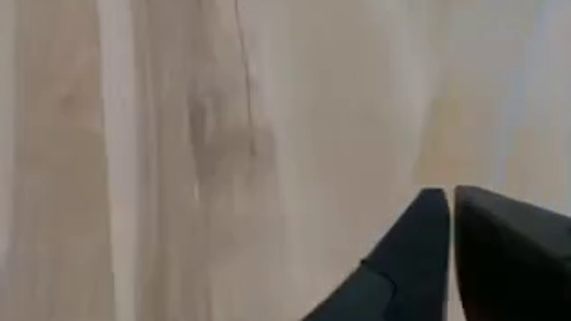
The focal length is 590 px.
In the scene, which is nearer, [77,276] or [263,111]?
[77,276]

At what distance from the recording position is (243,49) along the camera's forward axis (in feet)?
1.158

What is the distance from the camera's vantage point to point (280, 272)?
0.314 meters

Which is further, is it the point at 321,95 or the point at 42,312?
the point at 321,95

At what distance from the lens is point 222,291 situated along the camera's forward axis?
311 millimetres

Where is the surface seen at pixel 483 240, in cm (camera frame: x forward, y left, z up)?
(7.9, -2.7, -1.1)

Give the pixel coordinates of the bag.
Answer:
(544, 15)

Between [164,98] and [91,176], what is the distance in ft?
0.181

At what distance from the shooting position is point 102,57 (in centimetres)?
34.9

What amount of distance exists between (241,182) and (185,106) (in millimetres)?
54

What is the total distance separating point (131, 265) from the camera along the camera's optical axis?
31.4 cm

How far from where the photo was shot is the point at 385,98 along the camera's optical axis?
34.5 centimetres

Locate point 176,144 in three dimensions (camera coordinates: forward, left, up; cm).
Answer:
(33.4, 5.7, 1.0)

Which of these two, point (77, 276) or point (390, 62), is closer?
point (77, 276)

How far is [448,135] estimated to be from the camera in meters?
0.338

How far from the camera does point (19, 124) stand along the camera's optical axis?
1.103ft

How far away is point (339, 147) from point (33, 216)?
15.8 centimetres

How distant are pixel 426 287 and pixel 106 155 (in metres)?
0.285
